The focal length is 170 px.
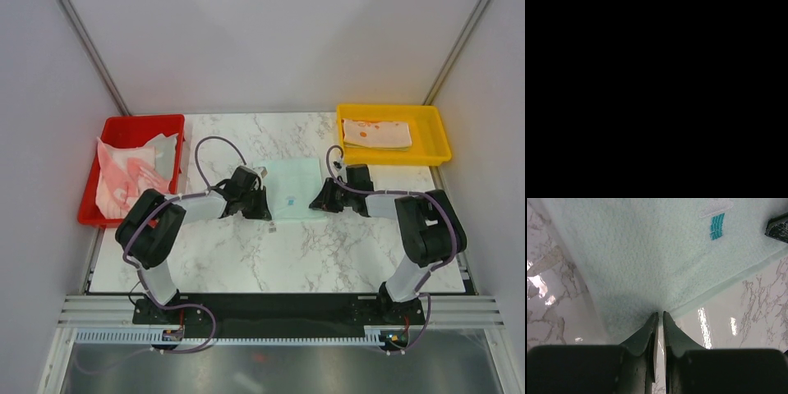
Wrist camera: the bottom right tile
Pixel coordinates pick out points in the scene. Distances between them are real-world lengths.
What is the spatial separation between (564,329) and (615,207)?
9.4 centimetres

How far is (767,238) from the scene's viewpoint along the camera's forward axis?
18.6 centimetres

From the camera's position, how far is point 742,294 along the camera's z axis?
205 mm

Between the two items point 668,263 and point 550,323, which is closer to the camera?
point 550,323

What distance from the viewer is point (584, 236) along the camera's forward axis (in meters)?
0.11

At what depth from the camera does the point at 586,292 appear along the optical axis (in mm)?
123

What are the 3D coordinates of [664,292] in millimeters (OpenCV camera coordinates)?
(7, -3, 149)

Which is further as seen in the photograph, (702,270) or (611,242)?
(702,270)

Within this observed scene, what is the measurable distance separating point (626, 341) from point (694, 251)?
0.332 feet

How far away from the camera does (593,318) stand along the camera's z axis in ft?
0.43

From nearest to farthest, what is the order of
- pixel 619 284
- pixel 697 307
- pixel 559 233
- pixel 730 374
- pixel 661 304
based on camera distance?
pixel 730 374, pixel 559 233, pixel 619 284, pixel 661 304, pixel 697 307

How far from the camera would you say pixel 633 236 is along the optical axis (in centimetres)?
12.3

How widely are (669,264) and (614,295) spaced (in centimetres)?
5.2

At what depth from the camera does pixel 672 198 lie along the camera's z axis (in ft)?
0.42

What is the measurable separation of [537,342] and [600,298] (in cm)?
5.3

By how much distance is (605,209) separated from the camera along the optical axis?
0.11 m

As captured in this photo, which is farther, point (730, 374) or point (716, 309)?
point (716, 309)

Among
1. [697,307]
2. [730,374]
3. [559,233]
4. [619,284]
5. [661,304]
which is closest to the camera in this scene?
[730,374]

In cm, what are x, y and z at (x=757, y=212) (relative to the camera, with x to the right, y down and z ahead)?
(10.4, -8.7, 16.9)

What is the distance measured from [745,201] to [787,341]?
0.28 metres

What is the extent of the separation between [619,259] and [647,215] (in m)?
0.04

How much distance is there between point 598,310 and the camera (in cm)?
13.0

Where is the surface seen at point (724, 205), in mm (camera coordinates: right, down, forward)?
(61, -82, 149)
